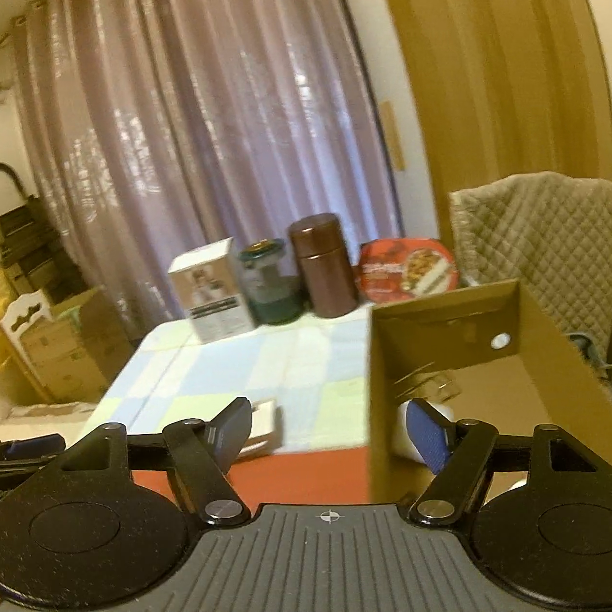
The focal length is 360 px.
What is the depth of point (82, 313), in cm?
113.0
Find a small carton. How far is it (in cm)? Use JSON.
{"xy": [205, 279], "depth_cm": 70.0}
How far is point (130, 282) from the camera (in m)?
1.77
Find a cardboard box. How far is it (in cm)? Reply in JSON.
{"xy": [79, 353], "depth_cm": 113.5}
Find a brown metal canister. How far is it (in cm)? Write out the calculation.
Position in the image: (318, 237)
Edge pixels: (310, 216), (340, 316)
Apparent size = √((340 − 310)² + (316 − 216)²) = 104 px
Real size ≈ 20.7 cm
Depth = focal length × real size / apparent size = 360 × 20.7 / 104 = 71.7 cm
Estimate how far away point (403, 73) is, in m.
0.61
